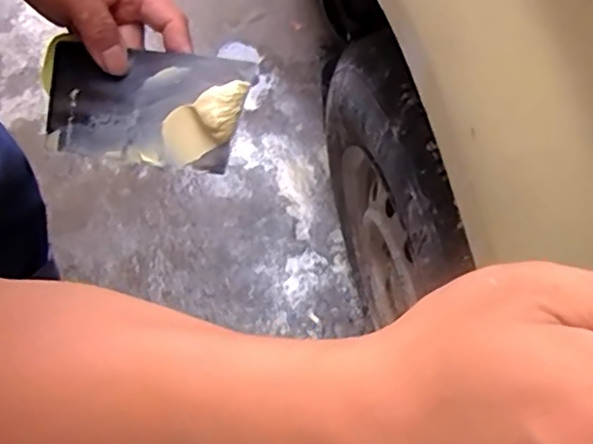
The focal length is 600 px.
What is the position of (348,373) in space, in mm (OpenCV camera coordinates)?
(17, 49, 194)

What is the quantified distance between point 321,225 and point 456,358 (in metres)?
1.018

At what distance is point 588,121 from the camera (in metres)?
0.257

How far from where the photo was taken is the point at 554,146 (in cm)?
27.6

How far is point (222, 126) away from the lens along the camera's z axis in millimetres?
374

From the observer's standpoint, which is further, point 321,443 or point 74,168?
point 74,168

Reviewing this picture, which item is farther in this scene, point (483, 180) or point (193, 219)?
point (193, 219)

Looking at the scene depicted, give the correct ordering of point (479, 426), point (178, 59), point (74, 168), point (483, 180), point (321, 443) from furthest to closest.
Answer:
point (74, 168) > point (178, 59) > point (483, 180) > point (321, 443) > point (479, 426)

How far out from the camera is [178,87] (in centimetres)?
38.5

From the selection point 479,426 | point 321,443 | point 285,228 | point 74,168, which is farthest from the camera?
point 74,168

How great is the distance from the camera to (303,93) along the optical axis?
1.425 meters

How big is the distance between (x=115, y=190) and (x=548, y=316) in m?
1.239

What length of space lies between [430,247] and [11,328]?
1.117 ft

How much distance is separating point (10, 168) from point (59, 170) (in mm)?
636

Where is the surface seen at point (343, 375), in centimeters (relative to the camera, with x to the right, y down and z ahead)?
(1.5, 5.0, 19.5)

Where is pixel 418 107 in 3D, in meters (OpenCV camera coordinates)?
(0.104, -0.097, 0.509)

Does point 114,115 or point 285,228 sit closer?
point 114,115

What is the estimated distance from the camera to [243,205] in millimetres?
1227

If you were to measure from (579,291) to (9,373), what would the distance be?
0.682 ft

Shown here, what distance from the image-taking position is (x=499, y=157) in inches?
12.18

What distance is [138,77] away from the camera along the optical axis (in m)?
0.390

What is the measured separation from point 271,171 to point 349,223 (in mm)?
387

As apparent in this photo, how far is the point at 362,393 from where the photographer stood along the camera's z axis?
0.613 feet
